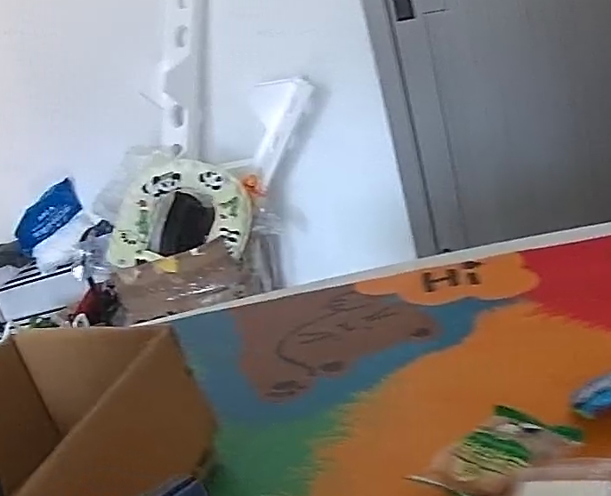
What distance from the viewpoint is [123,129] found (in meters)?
2.037

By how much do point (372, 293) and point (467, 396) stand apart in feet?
0.624

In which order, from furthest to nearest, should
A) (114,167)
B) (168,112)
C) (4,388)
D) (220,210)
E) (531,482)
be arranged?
(114,167), (168,112), (220,210), (4,388), (531,482)

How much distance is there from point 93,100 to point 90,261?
52.6 centimetres

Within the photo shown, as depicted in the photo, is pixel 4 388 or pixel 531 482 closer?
pixel 531 482

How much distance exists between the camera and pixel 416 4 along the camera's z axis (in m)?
1.802

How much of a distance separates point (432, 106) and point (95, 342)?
5.399 feet

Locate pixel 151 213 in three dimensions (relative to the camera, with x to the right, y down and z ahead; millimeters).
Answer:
(-413, -96, 1758)

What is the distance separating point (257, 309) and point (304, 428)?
0.682 ft

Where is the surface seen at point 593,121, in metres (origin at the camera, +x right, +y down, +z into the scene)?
(0.850, -0.401, 1.852)

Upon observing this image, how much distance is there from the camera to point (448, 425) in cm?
38.2

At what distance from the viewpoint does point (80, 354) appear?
0.419 metres

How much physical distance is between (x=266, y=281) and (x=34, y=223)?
79.2 centimetres

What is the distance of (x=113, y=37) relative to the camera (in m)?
1.936

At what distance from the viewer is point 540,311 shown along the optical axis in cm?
47.7

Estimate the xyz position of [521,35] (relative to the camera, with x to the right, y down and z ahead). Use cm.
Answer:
(60.2, -63.2, 179.5)

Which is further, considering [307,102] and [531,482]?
[307,102]

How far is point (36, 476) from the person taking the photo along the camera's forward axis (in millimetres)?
271

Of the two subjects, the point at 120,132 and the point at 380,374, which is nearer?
the point at 380,374

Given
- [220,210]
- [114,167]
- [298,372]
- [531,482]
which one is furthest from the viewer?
[114,167]

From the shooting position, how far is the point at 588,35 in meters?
1.764

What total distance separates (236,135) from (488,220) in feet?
2.677

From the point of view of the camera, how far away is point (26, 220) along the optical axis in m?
2.026
